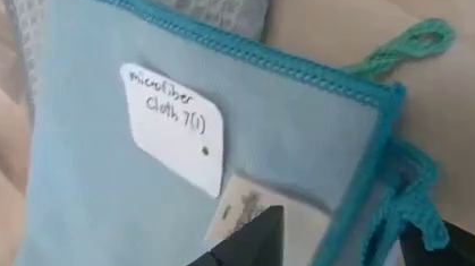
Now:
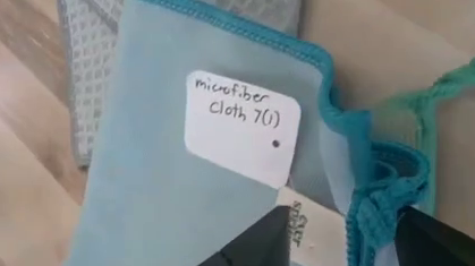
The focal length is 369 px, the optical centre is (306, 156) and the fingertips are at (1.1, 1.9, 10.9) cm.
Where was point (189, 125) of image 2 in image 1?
[132, 118]
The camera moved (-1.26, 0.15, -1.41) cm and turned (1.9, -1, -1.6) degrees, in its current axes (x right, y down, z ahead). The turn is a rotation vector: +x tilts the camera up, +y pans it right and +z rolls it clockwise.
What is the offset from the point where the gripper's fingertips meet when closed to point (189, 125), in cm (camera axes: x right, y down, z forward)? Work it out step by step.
In image 1: (132, 118)
Lens distortion: small
With the camera's turn undone = (132, 118) rotated by (-1.9, 1, 1.6) degrees = (141, 126)
Parallax in x = 141 - 189 = -48 px
Pixels from centre = 141 - 306 = -165 px
Depth = (focal length × move right - pixels from centre × move ahead) / parallax = (369 × (-1.26) - (-165) × (-1.41)) / (-48) = (-464.94 - 232.65) / (-48) = -697.59 / (-48) = 14.5 cm
Right of the camera = (x - centre x) × depth / focal length = (189 - 306) × 14.5 / 369 = -4.6 cm
Down from the camera = (y - centre y) × depth / focal length = (125 - 156) × 14.5 / 369 = -1.2 cm
Offset = (right, down, depth) - fingertips = (-4.6, -1.2, 14.5) - (1.1, 1.9, 10.9) = (-5.7, -3.1, 3.6) cm
Between the fingers? no
